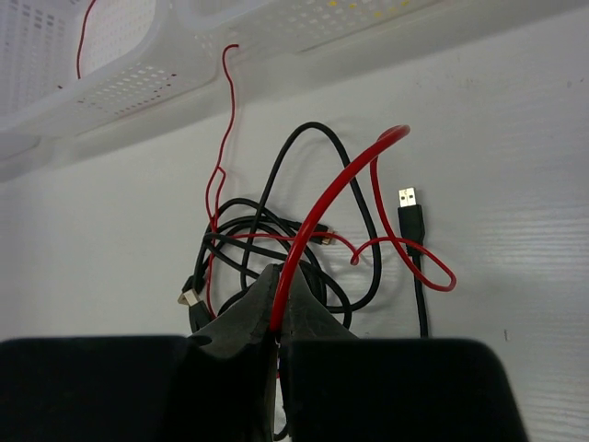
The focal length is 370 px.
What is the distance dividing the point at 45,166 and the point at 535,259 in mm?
623

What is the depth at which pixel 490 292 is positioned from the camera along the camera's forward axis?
0.23 meters

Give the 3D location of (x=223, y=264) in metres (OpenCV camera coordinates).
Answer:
(-0.069, 0.039, 0.343)

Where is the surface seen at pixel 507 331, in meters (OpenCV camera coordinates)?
(0.131, 0.066, 0.223)

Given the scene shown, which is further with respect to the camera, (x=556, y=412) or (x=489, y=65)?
(x=489, y=65)

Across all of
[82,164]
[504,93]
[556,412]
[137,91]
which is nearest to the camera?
[556,412]

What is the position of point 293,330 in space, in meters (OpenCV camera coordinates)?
(-0.001, 0.023, 0.080)

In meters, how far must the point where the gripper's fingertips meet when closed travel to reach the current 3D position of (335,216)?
0.15

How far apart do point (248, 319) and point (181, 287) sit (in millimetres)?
300

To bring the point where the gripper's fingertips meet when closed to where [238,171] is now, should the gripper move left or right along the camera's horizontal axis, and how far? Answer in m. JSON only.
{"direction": "left", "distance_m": 0.050}

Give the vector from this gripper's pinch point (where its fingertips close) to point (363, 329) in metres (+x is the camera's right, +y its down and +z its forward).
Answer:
(0.055, 0.059, 0.119)

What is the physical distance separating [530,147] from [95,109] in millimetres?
407

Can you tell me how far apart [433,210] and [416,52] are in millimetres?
122

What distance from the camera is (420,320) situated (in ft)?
0.81

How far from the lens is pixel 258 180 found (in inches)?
13.18

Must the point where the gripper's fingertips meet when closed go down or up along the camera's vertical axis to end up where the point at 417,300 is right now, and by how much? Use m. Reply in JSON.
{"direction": "down", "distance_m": 0.034}

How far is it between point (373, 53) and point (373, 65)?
10 millimetres

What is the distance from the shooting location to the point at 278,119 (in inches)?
13.07

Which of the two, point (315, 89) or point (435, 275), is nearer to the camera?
point (435, 275)

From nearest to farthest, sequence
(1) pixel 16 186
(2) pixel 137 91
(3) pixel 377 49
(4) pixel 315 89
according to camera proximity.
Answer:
(3) pixel 377 49
(4) pixel 315 89
(2) pixel 137 91
(1) pixel 16 186

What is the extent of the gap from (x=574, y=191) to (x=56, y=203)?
1.925 ft

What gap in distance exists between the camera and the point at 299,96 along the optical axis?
32.4 centimetres

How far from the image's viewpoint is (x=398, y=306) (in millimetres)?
257

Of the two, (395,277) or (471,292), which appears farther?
(395,277)

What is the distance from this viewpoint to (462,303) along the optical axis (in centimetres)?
23.7

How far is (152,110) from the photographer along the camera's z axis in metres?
0.42

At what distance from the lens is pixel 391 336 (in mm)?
258
